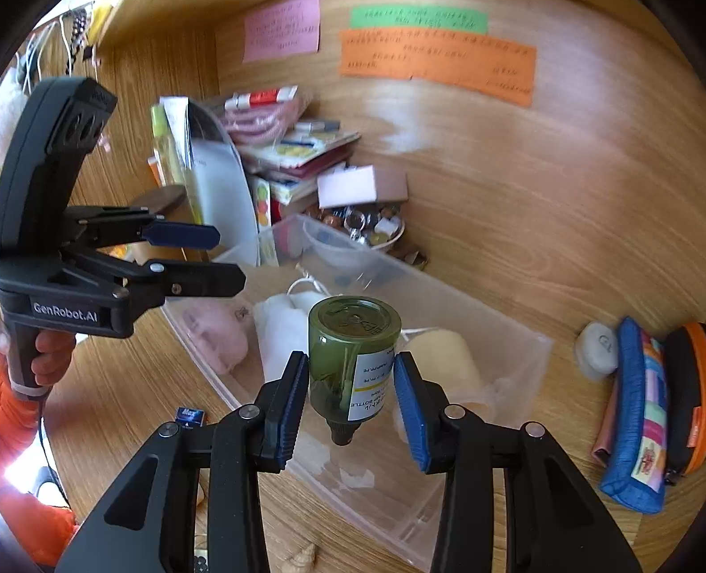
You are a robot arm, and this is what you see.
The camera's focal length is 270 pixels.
1. Quick one: depth of point (x=122, y=350)? (in centimetres)
22.1 centimeters
2. What depth would a depth sensor at the camera report for point (x=306, y=294)? (in centimetres)
23.0 centimeters
3. i need the depth for point (x=148, y=367)
(in centimetres)
21.2 centimeters
